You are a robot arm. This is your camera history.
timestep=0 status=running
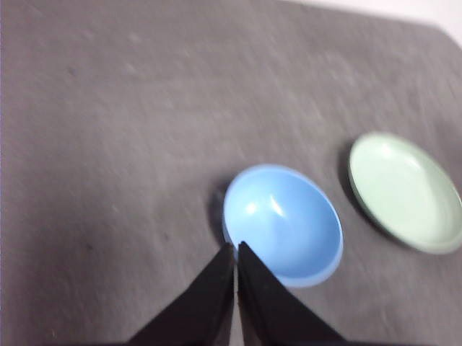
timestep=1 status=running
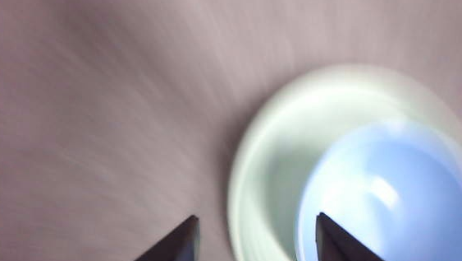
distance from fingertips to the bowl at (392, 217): 7.9 inches.
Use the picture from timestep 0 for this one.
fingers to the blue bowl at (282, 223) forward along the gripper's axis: 9.7 inches.
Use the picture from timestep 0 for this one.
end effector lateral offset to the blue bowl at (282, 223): Right by 2.2 inches.
